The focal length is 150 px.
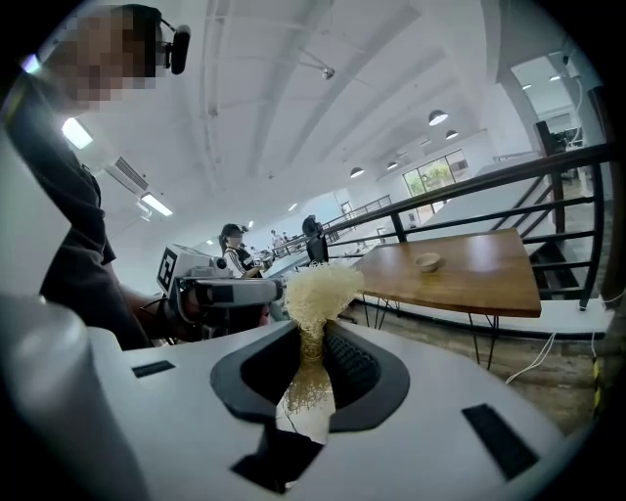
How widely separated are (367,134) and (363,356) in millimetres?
6219

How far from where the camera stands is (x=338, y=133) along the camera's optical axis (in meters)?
4.027

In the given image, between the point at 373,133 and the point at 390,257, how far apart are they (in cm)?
564.0

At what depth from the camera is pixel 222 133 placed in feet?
7.770

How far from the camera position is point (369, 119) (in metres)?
3.546

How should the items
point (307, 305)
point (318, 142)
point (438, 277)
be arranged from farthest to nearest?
point (318, 142)
point (438, 277)
point (307, 305)

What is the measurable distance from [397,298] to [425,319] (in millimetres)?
932

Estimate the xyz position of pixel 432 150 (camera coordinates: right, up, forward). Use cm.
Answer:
(497.1, 398.7, 425.9)

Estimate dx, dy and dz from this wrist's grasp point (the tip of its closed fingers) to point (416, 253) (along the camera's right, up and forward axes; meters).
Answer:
(0.631, 0.021, 0.651)

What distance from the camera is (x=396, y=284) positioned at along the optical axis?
23.94 inches

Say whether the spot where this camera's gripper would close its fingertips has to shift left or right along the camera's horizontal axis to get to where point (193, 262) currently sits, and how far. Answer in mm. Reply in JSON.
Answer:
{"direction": "left", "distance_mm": 155}

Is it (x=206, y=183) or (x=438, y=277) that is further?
(x=206, y=183)

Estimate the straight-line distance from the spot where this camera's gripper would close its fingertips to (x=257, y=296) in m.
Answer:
0.069

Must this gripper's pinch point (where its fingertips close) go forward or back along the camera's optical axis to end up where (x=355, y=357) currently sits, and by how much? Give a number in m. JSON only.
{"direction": "back", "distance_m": 0.037}

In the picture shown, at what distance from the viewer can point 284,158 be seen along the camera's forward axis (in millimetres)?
4416

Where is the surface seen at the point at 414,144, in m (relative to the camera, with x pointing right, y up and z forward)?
(4.246, 4.252, 4.512)

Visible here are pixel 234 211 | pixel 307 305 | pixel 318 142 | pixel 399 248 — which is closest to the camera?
pixel 307 305

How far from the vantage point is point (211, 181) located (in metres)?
3.414

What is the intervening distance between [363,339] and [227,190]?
557.6 cm

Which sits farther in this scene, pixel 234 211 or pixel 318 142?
pixel 234 211

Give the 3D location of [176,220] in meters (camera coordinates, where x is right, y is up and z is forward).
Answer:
(-4.343, 0.909, 3.785)

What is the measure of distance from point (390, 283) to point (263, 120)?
3906mm

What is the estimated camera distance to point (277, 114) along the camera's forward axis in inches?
99.90

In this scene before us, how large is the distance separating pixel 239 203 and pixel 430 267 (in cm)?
541.8

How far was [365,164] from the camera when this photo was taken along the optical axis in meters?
5.754

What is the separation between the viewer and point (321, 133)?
3.833 m

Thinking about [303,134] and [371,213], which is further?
[303,134]
